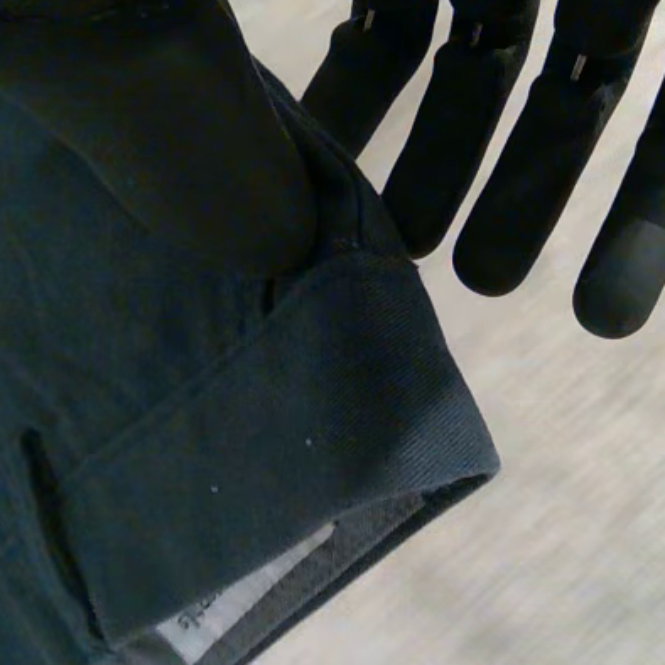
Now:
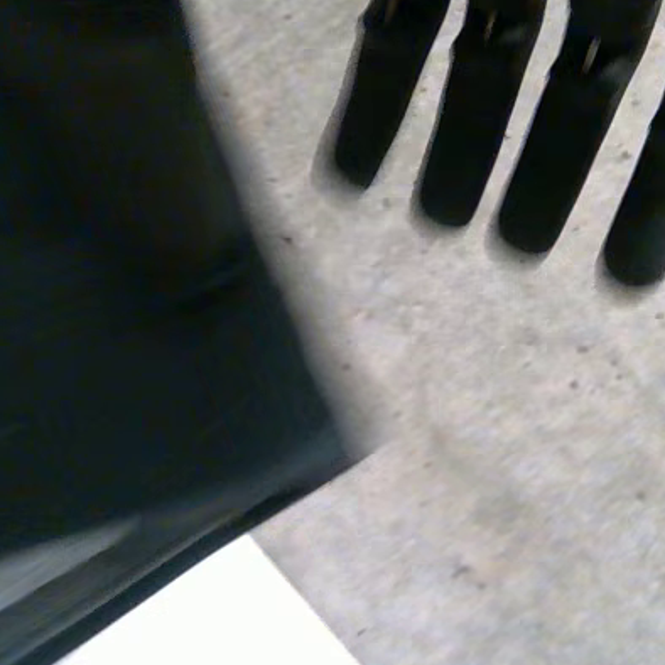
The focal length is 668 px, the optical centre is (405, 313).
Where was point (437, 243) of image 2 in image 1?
hidden
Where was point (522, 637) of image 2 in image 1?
out of view
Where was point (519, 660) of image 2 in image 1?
out of view
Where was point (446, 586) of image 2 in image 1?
out of view
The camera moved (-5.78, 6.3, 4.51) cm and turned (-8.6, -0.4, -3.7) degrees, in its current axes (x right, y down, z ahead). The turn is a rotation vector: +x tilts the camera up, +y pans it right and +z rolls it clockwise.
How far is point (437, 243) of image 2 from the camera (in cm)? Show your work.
In image 1: hidden, so can't triangulate
Estimated depth ≈ 50.1 cm
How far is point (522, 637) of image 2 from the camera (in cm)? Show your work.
In image 1: out of view, so can't triangulate
Estimated depth ≈ 49.9 cm
